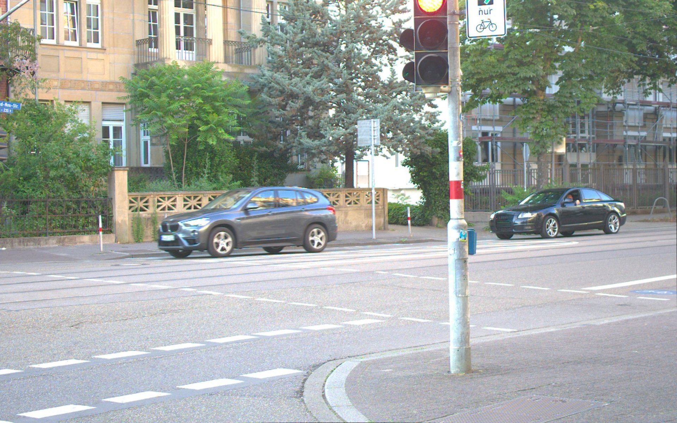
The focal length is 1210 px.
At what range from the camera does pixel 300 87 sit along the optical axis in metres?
38.2

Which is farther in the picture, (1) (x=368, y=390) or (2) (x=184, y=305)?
(2) (x=184, y=305)

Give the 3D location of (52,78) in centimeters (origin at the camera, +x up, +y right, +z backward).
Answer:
(405, -899, -3823)

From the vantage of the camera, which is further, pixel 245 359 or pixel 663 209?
pixel 663 209

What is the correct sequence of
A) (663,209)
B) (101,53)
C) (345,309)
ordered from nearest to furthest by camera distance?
1. (345,309)
2. (101,53)
3. (663,209)

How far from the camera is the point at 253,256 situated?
26774mm

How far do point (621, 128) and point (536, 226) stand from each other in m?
28.8

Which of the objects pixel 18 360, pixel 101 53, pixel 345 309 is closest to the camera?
pixel 18 360

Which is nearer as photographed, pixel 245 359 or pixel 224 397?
pixel 224 397

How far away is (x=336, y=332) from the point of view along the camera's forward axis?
12910 mm

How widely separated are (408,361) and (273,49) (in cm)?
3232

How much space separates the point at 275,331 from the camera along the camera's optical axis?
1314 centimetres

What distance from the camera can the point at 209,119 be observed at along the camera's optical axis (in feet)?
131

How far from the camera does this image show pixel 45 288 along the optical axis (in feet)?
61.4

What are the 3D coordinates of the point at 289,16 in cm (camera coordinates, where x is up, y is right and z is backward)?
(711, -176, -4521)

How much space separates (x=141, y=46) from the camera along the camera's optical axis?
4056 cm

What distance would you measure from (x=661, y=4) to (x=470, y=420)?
116 feet

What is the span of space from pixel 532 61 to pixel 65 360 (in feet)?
104

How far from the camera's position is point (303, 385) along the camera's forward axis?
9.51 meters

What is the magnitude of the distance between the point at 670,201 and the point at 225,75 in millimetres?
22263

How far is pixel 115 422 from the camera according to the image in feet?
26.7

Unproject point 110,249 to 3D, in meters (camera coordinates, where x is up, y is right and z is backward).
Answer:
(-1.08, -5.79, -30.98)

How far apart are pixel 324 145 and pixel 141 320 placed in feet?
78.1
